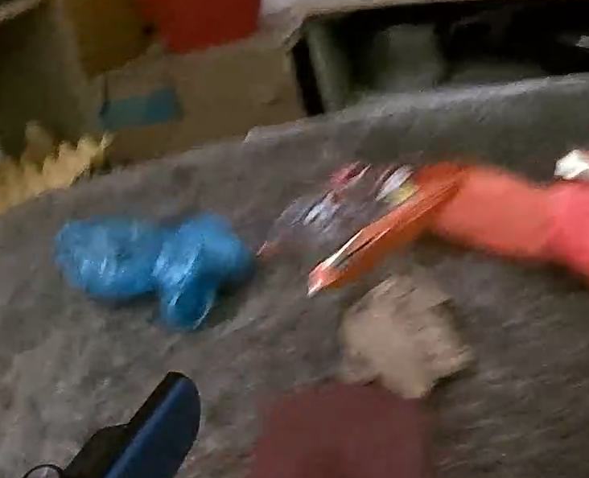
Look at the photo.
**depth check: point (546, 442) beyond point (117, 200)?
1) No 2) Yes**
1) No

**depth check: point (195, 162) beyond point (430, 220)?
1) No 2) Yes**
2) Yes

**depth check: point (324, 282) beyond point (158, 133)?
1) No 2) Yes**
1) No

**Along the viewing direction, how far away is point (493, 240)?
1) 0.248 meters 2) 0.407 meters 3) 0.151 meters**
1) 0.248 meters

**How far does point (158, 133) sit from point (493, 240)?
1) 0.329 meters 2) 1.228 meters 3) 0.170 meters 4) 0.635 meters**
4) 0.635 meters

